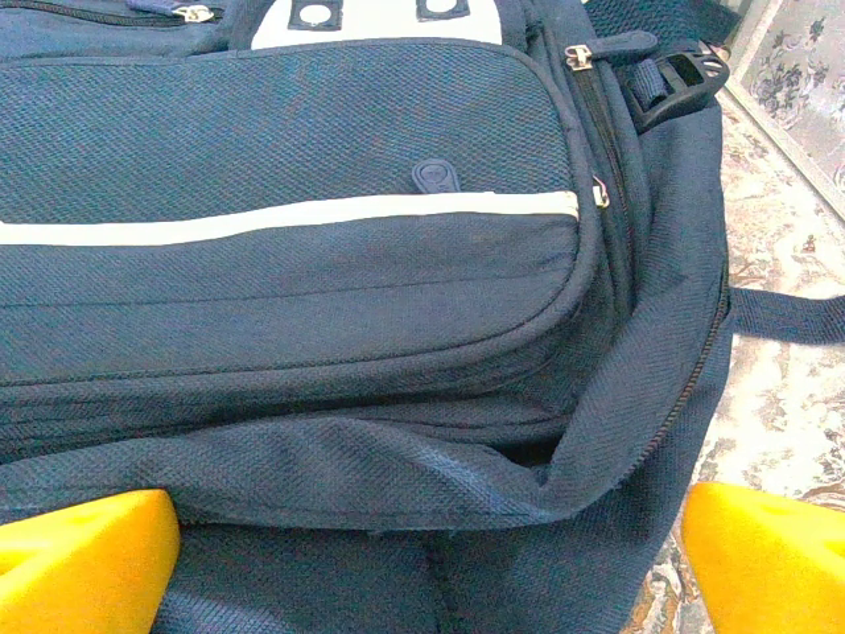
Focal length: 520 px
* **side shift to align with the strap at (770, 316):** right: 13.4 cm
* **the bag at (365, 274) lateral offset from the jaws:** left: 1.6 cm
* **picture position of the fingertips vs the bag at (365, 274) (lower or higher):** lower
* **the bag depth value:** 13.6 cm
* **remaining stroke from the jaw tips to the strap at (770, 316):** 11.0 cm
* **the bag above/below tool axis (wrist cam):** up: 2.4 cm
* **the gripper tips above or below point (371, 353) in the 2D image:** below
